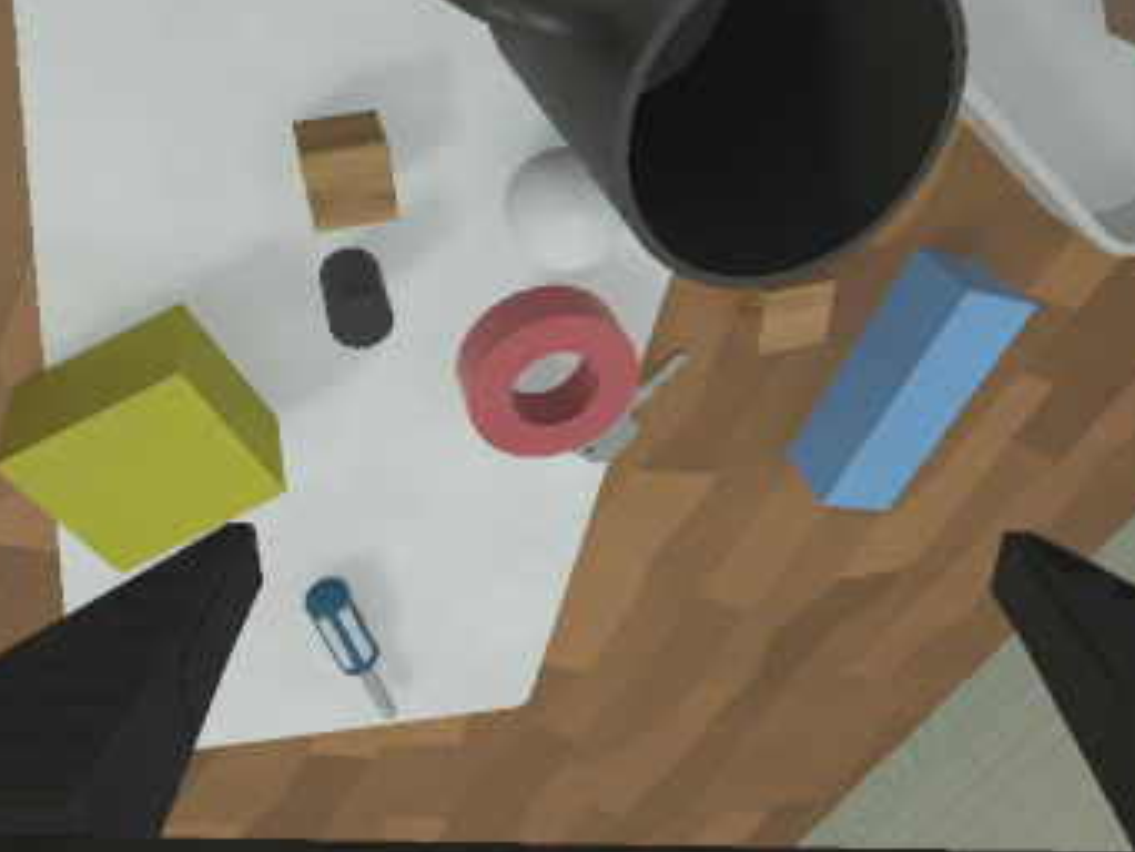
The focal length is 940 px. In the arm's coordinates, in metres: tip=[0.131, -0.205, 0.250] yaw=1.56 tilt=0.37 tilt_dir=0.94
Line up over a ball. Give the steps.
Ball: pixel (560, 211)
Spot straight below the gripper: (416, 111)
Gap right in the image ≈ 0.033 m
Gap up in the image ≈ -0.020 m
Image right, in the arm's axes = (cos(yaw), sin(yaw)) = (cos(1.56), sin(1.56)) = (0.011, 1.000)
Image up, in the arm's axes = (-sin(yaw), cos(yaw)) = (-1.000, 0.011)
Move = gap right × image right + gap up × image up = 0.033 × (0.011, 1.000) + (-0.020) × (-1.000, 0.011) = (0.020, 0.033) m
Target = tip + move = (0.131, -0.205) + (0.020, 0.033) = (0.151, -0.172) m
Distance to move = √(0.020² + 0.033²) = 0.039 m
Already lined up (within 0.02 m)? 0.039 ≥ 0.02, so no
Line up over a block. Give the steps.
Block: pixel (141, 440)
Spot straight below the gripper: (416, 111)
Gap right in the image ≈ -0.091 m
Gap up in the image ≈ -0.072 m
Image right, in the arm's axes = (cos(yaw), sin(yaw)) = (cos(1.56), sin(1.56)) = (0.011, 1.000)
Image up, in the arm's axes = (-sin(yaw), cos(yaw)) = (-1.000, 0.011)
Move = gap right × image right + gap up × image up = -0.091 × (0.011, 1.000) + (-0.072) × (-1.000, 0.011) = (0.071, -0.092) m
Target = tip + move = (0.131, -0.205) + (0.071, -0.092) = (0.202, -0.297) m
Distance to move = √(0.071² + (-0.092)²) = 0.116 m
Already lined up (within 0.02 m)? 0.116 ≥ 0.02, so no
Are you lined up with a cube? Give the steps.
Cube: pixel (347, 171)
Spot straight below the gripper: (416, 111)
Gap right in the image ≈ -0.023 m
Gap up in the image ≈ -0.004 m
Image right, in the arm's axes = (cos(yaw), sin(yaw)) = (cos(1.56), sin(1.56)) = (0.011, 1.000)
Image up, in the arm's axes = (-sin(yaw), cos(yaw)) = (-1.000, 0.011)
Move = gap right × image right + gap up × image up = -0.023 × (0.011, 1.000) + (-0.004) × (-1.000, 0.011) = (0.004, -0.023) m
Target = tip + move = (0.131, -0.205) + (0.004, -0.023) = (0.135, -0.228) m
Distance to move = √(0.004² + (-0.023)²) = 0.023 m
Lined up (within 0.02 m)? 0.023 ≥ 0.02, so no
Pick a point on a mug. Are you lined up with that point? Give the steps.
Mug: pixel (747, 81)
Spot straight below the gripper: (416, 111)
Gap right in the image ≈ 0.087 m
Gap up in the image ≈ 0.012 m
Image right, in the arm's axes = (cos(yaw), sin(yaw)) = (cos(1.56), sin(1.56)) = (0.011, 1.000)
Image up, in the arm's axes = (-sin(yaw), cos(yaw)) = (-1.000, 0.011)
Move = gap right × image right + gap up × image up = 0.087 × (0.011, 1.000) + 0.012 × (-1.000, 0.011) = (-0.011, 0.087) m
Target = tip + move = (0.131, -0.205) + (-0.011, 0.087) = (0.120, -0.118) m
Distance to move = √((-0.011)² + 0.087²) = 0.088 m
Lined up (within 0.02 m)? 0.088 ≥ 0.02, so no
